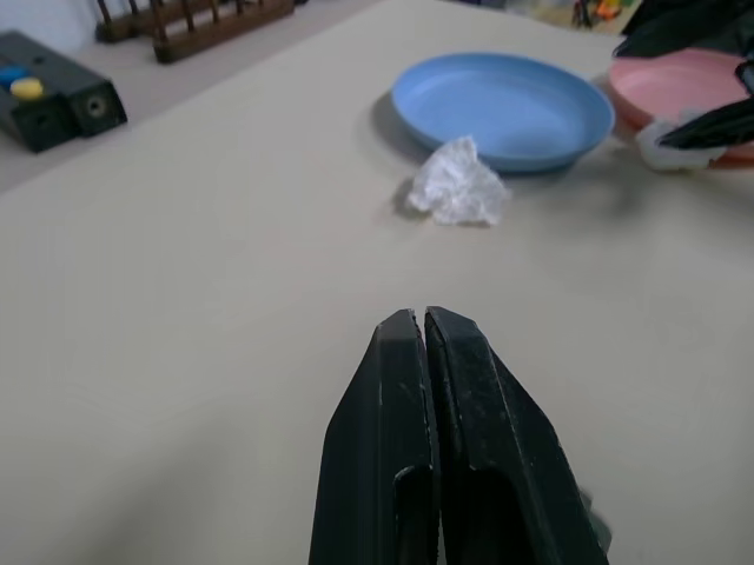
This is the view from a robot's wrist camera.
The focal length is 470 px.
Before I do anything, I need to know how wide the tissue at column 456, row 187 is.
A: 6.4 centimetres B: 14.8 centimetres C: 9.7 centimetres
=> A: 6.4 centimetres
